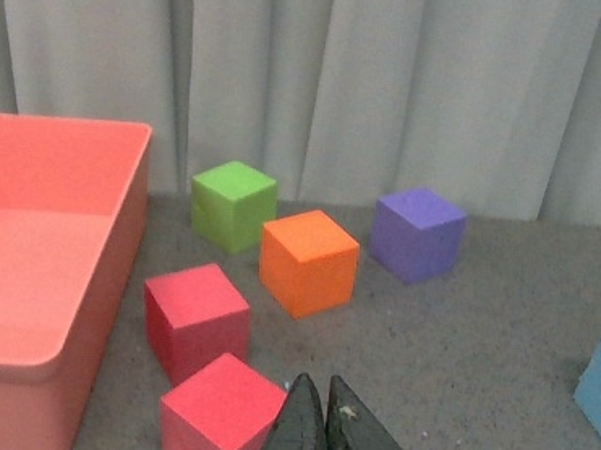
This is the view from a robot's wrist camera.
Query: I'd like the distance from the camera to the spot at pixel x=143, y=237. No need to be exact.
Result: approx. 63 cm
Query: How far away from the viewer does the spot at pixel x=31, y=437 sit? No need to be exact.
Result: approx. 36 cm
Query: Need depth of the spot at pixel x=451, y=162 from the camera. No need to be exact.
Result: approx. 70 cm
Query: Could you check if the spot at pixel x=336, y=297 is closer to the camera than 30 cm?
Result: nope
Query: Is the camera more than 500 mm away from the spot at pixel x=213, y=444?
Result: nope
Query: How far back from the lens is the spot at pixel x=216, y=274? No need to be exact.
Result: approx. 48 cm
